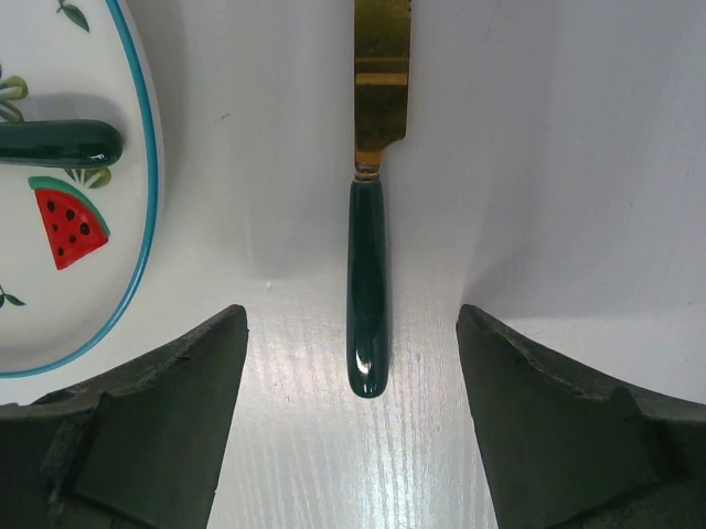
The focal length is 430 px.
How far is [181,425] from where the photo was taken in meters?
0.091

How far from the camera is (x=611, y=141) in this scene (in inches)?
4.91

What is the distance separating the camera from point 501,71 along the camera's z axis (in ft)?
0.407

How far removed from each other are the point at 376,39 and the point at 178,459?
4.73 inches

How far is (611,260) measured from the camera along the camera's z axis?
13.6 centimetres

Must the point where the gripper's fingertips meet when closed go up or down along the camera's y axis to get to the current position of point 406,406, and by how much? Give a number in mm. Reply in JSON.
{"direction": "down", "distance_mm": 40}

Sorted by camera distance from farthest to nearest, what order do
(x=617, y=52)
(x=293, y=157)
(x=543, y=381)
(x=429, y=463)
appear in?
(x=429, y=463) > (x=293, y=157) > (x=617, y=52) > (x=543, y=381)

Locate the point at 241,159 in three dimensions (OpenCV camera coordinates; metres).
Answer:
(-0.040, -0.036, 0.148)

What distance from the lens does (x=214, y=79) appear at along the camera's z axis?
0.141 metres

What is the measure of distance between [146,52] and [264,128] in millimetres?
46

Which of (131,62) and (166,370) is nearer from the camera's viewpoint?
(166,370)

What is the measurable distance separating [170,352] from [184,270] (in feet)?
0.248

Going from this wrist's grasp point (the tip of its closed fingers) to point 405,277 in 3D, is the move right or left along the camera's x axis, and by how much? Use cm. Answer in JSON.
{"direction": "right", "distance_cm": 1.9}

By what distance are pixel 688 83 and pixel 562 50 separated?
35mm

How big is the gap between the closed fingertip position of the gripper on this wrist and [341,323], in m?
0.016

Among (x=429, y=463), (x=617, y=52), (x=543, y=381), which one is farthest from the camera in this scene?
(x=429, y=463)

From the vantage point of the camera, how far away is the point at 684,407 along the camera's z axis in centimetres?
6.7

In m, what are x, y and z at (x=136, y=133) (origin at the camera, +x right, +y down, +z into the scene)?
(-0.075, -0.044, 0.145)

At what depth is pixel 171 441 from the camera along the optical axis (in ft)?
0.283

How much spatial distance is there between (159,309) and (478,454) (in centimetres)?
14.3

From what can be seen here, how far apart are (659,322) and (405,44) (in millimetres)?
120

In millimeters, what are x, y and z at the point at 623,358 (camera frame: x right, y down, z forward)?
(92, 33, 147)

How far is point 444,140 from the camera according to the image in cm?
13.4

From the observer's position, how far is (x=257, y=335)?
173 mm

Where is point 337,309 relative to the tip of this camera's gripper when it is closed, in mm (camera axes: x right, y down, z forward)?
(-5, 0, 12)

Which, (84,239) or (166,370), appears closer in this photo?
(166,370)
